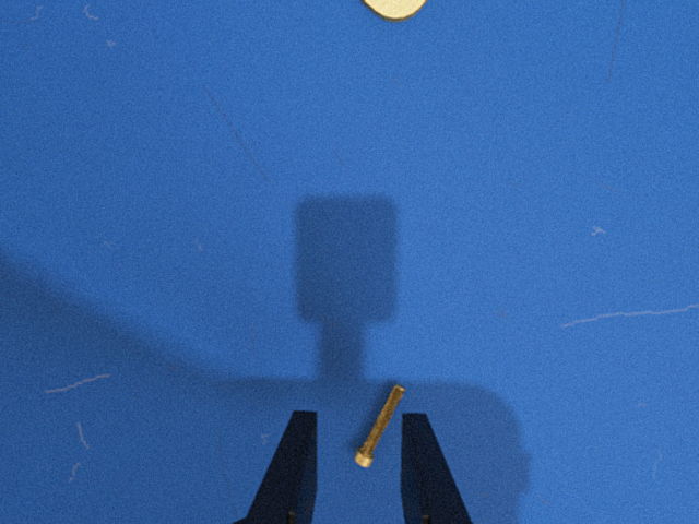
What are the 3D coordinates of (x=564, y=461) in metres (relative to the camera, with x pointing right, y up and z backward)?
(0.070, -0.065, -0.150)

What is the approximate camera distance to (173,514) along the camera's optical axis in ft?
0.52

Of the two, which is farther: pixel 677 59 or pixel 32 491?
pixel 32 491

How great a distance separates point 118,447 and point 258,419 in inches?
1.95

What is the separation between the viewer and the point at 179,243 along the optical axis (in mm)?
149

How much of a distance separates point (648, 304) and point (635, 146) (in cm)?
4.9

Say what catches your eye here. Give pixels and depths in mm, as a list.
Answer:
- bolt [379,427]: 147 mm

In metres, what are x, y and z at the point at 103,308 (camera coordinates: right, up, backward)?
(-0.082, -0.015, -0.152)

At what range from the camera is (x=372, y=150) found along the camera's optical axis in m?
0.14

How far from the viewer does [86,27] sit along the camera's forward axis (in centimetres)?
14.3

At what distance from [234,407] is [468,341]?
80 millimetres

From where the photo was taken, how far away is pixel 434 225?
145mm

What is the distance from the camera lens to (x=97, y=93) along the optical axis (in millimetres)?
145

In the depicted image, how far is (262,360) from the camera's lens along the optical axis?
151 millimetres

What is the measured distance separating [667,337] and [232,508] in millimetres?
153

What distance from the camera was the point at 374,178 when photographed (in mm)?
144
